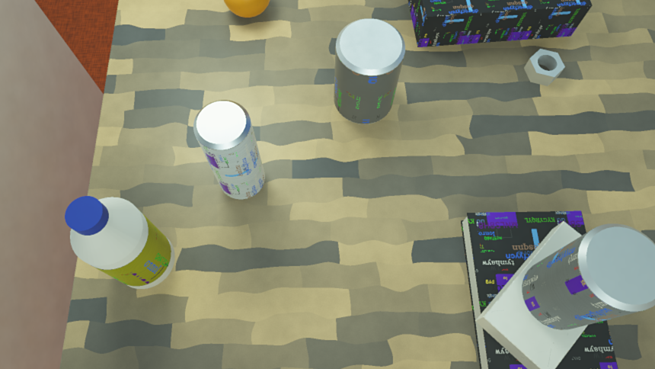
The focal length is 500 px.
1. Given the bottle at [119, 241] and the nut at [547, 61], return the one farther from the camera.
The nut.
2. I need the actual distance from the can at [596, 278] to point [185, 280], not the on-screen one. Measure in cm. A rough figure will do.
39 centimetres.
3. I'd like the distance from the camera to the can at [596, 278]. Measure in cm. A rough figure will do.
36 centimetres.
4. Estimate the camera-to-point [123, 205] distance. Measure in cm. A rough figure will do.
44 centimetres.
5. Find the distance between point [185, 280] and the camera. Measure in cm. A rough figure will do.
54 centimetres.
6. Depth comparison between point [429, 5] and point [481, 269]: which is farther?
Point [429, 5].
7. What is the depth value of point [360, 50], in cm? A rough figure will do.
52 centimetres.
